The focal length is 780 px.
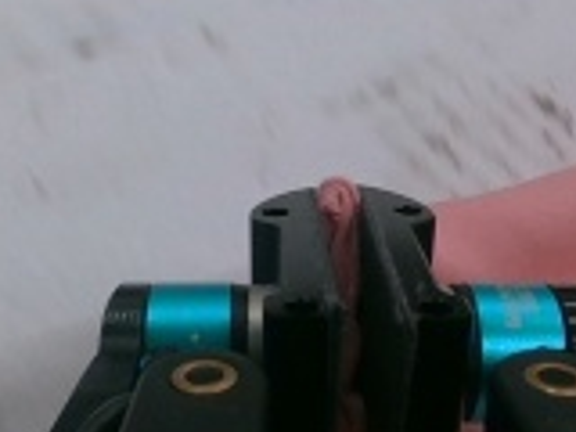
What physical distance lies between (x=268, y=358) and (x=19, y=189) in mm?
82

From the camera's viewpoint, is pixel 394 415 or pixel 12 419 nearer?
pixel 394 415

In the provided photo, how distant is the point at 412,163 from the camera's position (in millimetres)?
187

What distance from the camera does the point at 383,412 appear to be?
8.9 cm

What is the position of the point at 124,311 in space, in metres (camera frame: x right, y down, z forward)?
(-0.018, 0.011, 0.086)

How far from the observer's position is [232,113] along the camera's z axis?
0.177m

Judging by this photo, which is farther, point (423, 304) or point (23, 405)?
point (23, 405)

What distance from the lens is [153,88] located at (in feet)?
0.568

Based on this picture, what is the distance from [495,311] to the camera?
0.086 m

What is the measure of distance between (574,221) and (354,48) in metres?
0.071

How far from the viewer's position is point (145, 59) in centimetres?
17.8

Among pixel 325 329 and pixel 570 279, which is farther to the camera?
pixel 570 279

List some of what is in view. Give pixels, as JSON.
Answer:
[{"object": "pink nub", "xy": [336, 199]}]

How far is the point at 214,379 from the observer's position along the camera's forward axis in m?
0.073

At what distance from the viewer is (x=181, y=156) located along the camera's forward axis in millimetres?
164

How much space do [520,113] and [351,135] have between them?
0.187 feet

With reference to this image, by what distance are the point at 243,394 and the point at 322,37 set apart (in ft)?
0.493

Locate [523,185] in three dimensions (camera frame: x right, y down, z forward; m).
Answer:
(0.055, -0.007, 0.186)
